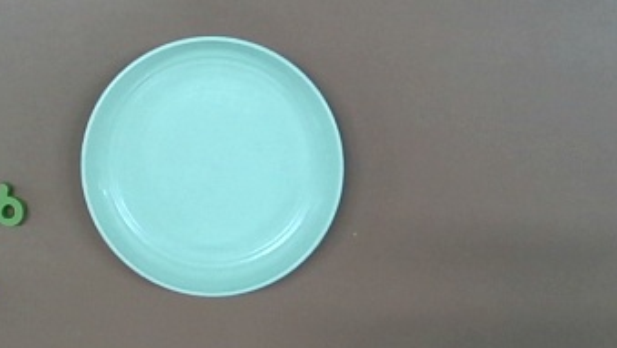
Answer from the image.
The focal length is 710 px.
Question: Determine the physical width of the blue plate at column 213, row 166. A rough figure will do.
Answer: around 20 centimetres

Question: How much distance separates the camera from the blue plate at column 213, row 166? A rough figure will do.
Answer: around 55 centimetres

